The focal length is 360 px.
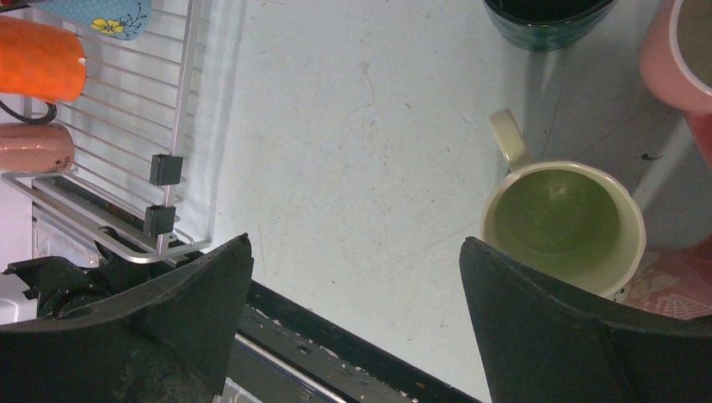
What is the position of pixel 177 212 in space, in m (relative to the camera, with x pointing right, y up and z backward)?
(-0.242, -0.015, -0.481)

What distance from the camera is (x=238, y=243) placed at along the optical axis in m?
0.133

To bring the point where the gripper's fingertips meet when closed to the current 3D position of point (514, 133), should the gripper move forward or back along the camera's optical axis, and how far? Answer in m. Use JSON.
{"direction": "forward", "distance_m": 0.073}

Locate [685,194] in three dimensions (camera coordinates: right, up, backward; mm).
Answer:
(230, 5, -252)

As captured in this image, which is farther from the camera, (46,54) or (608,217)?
(46,54)

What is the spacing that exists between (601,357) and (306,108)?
0.348 m

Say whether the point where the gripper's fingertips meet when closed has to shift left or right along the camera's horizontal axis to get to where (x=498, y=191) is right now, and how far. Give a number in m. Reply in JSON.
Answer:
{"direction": "right", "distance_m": 0.088}

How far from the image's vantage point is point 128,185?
517mm

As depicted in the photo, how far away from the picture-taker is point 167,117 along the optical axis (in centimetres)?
46.2

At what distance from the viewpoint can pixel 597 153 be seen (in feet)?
0.891

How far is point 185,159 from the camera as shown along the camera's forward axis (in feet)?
1.511

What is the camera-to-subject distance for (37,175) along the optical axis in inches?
19.12

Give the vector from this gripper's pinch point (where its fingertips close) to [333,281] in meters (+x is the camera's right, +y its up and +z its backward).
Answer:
(-0.026, -0.069, -0.242)

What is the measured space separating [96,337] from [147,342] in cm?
1.5

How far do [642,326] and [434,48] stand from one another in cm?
29.3

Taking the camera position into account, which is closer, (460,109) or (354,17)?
(460,109)

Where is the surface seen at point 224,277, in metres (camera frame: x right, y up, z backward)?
(-0.043, -0.024, -0.116)

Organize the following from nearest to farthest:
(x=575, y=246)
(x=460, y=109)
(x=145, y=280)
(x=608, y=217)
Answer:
(x=608, y=217)
(x=575, y=246)
(x=460, y=109)
(x=145, y=280)

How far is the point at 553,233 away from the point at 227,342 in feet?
0.856

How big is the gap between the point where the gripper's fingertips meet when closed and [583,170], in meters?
0.146

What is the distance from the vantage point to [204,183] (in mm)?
452

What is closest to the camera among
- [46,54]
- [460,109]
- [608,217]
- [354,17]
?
[608,217]

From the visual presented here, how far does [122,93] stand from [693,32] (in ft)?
1.934

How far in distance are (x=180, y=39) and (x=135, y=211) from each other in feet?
0.823

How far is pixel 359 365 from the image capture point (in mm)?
394

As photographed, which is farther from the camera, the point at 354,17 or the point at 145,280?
the point at 145,280

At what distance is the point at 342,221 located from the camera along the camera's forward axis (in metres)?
0.376
